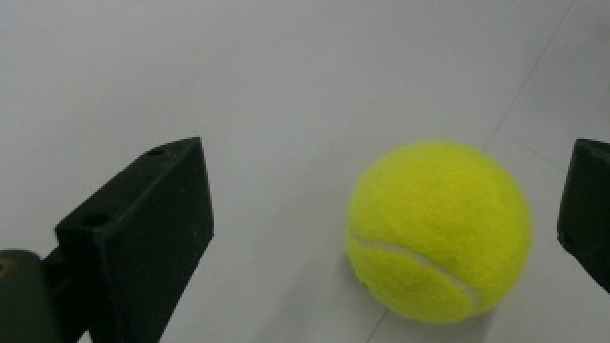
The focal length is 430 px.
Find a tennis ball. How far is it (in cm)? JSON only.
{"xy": [438, 215], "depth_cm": 13.1}
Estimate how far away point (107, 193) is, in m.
0.075
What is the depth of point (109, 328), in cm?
6.9
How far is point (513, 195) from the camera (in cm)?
14.4
